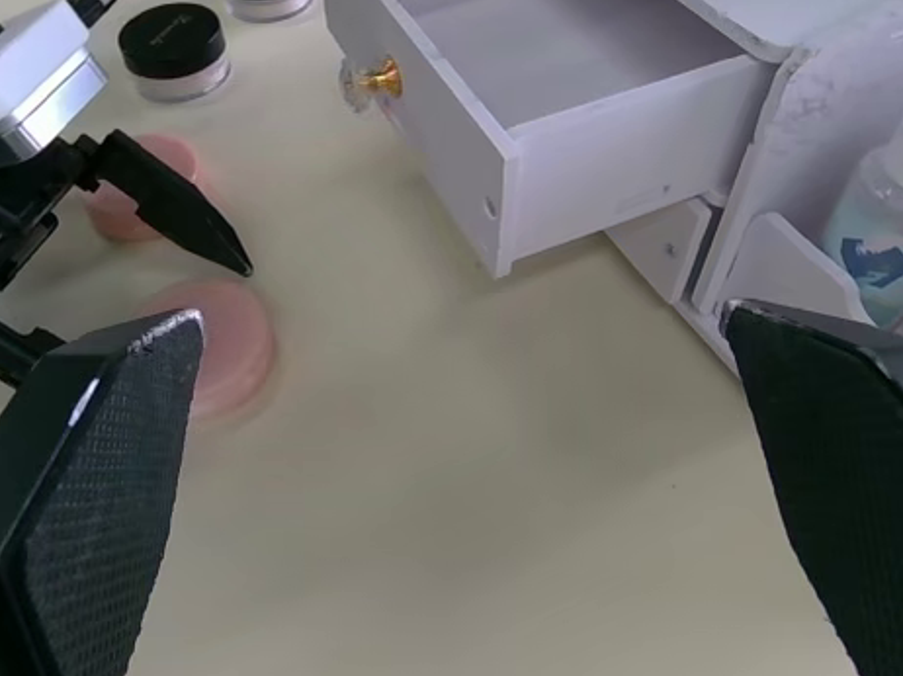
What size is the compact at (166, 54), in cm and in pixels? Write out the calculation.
Real span: about 5.0 cm
Opposite edges: (127, 66), (223, 38)
Span in pixels = sqrt((223 - 127)^2 + (66 - 38)^2) = 100 px
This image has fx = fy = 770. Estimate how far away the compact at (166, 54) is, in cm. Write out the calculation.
Depth = focal length * real span / span in pixels = 770 * 5.0 / 100 = 38.5 cm
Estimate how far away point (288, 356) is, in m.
0.29
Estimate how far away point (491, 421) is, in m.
0.27
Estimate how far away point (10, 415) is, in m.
0.07
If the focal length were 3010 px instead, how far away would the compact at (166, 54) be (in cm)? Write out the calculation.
Depth = focal length * real span / span in pixels = 3010 * 5.0 / 100 = 150.5 cm
